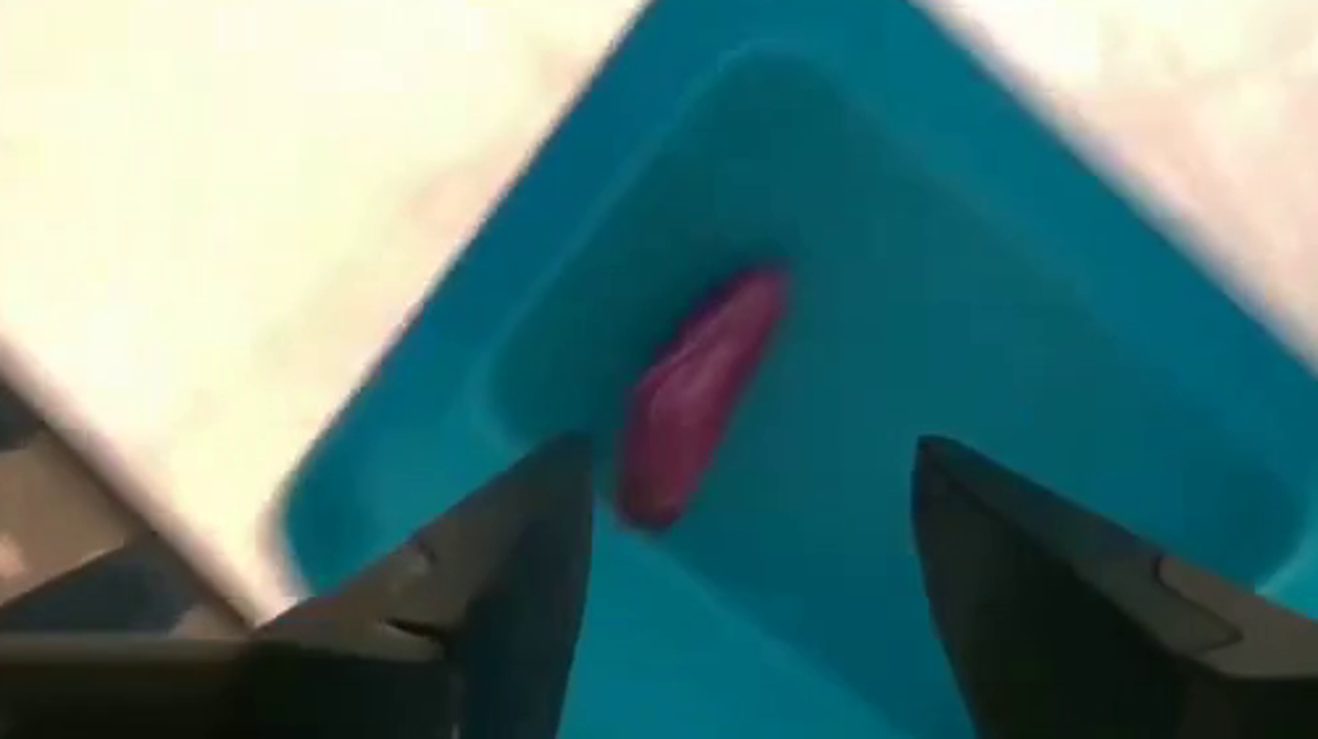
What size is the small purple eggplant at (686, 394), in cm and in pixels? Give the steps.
Physical span ≈ 6.0 cm
Endpoints: (626, 517), (748, 272)
Span in the image = √((748 − 626)² + (517 − 272)²) = 274 px
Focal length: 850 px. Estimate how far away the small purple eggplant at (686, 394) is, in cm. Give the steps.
Distance = focal length × physical span / span in the image = 850 × 6.0 / 274 = 18.6 cm
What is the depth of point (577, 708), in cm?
21.5
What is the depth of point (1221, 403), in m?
0.18
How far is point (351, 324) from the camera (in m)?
0.19
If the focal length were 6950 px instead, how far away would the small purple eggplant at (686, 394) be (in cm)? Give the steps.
Distance = focal length × physical span / span in the image = 6950 × 6.0 / 274 = 152.2 cm
